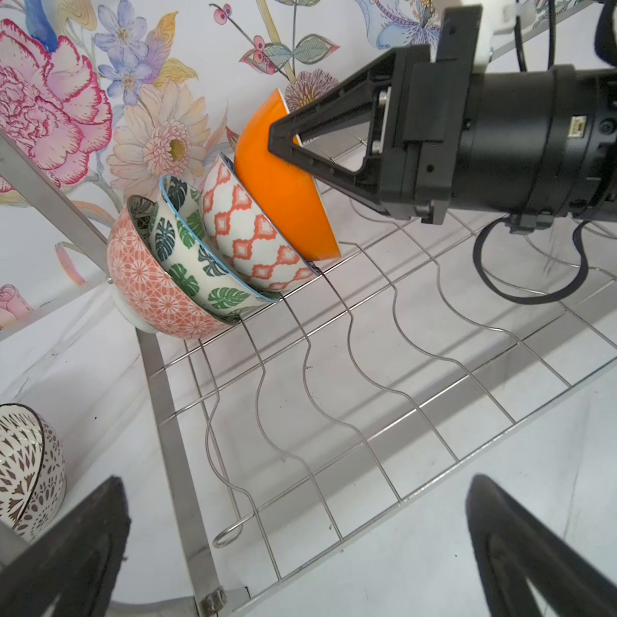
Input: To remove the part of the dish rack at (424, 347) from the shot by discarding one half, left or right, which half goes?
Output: right
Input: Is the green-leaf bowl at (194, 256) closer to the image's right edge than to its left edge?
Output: no
